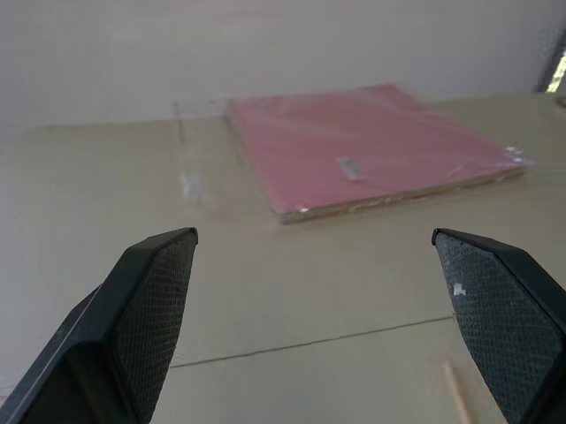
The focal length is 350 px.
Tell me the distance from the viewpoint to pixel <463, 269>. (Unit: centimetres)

8.6

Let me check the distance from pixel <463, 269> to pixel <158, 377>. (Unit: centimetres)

7.5

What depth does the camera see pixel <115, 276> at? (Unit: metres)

0.067

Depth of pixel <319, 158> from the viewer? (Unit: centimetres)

41.2

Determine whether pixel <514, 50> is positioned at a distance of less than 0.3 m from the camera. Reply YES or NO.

NO

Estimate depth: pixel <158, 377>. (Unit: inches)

2.8

